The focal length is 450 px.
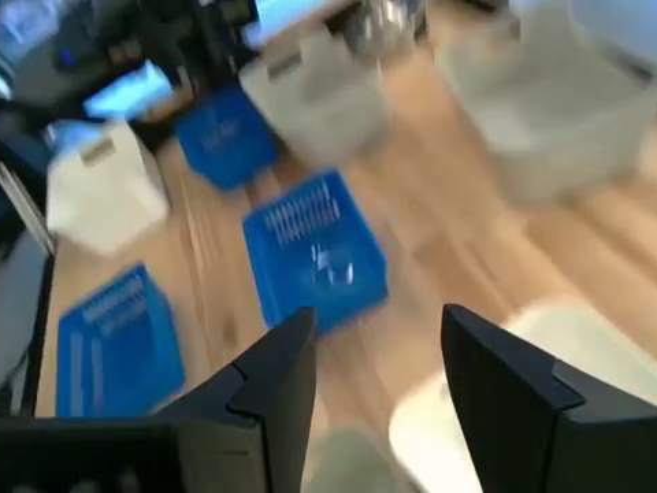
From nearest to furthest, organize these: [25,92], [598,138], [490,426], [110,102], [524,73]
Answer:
[490,426]
[598,138]
[524,73]
[110,102]
[25,92]

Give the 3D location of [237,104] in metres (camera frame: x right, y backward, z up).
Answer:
(-0.130, -0.639, 0.203)

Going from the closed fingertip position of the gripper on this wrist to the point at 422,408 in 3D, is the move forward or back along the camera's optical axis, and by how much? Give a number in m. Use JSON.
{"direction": "forward", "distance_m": 0.225}

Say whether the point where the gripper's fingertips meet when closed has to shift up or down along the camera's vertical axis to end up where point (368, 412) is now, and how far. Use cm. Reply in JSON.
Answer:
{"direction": "down", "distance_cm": 11.5}

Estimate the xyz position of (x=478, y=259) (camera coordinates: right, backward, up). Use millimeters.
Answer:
(135, -395, -12)

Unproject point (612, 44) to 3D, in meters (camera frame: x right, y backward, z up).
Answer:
(0.309, -0.471, 0.219)

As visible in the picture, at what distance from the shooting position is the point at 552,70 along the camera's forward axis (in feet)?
1.409

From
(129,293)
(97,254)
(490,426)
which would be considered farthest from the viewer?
(97,254)

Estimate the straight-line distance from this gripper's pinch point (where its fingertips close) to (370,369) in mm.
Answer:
281

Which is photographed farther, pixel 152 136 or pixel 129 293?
pixel 152 136

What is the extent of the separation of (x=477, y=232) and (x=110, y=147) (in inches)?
22.04

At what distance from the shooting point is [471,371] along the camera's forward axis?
86 millimetres

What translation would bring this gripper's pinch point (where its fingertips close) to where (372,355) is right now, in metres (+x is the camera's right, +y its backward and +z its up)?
(0.025, -0.274, -0.075)

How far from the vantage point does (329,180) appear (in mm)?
464

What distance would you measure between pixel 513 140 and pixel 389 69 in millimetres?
254

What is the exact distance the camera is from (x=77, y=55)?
1.019 meters

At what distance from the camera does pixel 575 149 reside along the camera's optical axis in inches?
13.69

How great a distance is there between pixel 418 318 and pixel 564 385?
326 millimetres

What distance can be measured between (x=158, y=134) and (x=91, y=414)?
503 millimetres

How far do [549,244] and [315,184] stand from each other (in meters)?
0.230

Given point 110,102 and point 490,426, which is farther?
point 110,102

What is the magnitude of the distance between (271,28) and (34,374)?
0.646 metres

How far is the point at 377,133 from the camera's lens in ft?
1.796

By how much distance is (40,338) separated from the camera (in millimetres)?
592

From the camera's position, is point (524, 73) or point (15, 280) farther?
point (15, 280)

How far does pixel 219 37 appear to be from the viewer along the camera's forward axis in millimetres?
504

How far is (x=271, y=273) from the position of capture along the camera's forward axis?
428mm
